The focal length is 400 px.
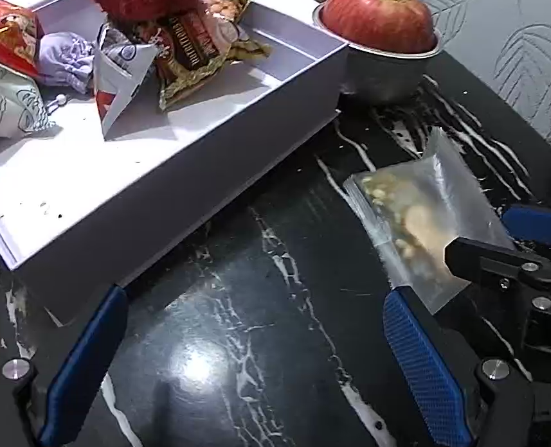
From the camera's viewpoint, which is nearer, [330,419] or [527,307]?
[527,307]

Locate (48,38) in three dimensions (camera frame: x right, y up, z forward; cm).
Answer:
(-17.0, 13.5, 23.6)

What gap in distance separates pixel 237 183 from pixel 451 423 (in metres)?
0.17

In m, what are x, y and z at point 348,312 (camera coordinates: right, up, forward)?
(0.036, -0.044, 0.187)

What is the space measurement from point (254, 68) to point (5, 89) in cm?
18.5

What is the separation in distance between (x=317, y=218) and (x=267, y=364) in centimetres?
8.6

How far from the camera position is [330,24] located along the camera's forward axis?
0.784 ft

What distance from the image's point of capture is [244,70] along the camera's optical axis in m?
0.28

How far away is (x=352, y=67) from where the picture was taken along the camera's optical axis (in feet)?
0.79

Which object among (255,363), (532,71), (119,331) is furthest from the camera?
(532,71)

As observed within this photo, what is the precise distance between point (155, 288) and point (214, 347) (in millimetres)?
41

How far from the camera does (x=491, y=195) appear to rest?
23.8cm

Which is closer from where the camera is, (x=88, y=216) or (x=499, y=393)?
(x=499, y=393)

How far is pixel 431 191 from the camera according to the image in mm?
207

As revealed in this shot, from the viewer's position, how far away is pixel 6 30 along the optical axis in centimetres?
19.3

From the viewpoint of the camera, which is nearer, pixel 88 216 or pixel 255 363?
pixel 88 216

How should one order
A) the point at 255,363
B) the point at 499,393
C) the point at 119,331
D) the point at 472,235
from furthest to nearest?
the point at 472,235 > the point at 255,363 > the point at 119,331 > the point at 499,393

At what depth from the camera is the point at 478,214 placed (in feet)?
0.62

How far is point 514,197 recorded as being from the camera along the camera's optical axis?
239 mm

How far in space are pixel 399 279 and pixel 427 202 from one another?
0.147 ft

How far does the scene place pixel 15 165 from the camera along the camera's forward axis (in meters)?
0.21

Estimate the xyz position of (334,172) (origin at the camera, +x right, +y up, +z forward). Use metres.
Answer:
(0.036, 0.031, 0.238)

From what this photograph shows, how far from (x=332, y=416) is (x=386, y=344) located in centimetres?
4.3
